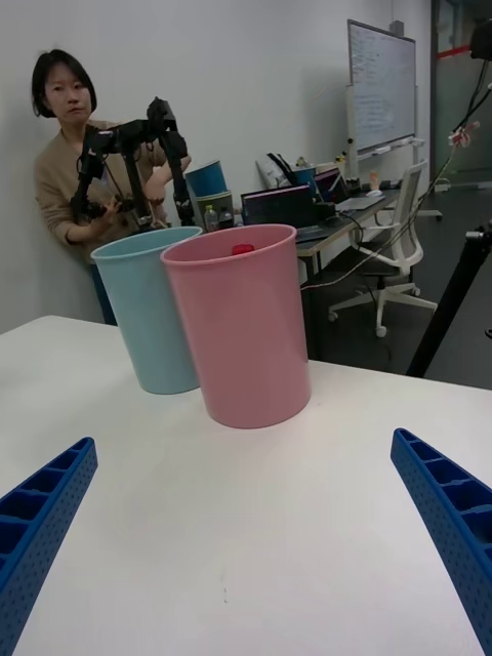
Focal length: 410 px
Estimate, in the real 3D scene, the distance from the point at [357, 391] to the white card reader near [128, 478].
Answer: I don't see the white card reader anywhere in the frame.
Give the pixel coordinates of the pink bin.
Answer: [244, 328]
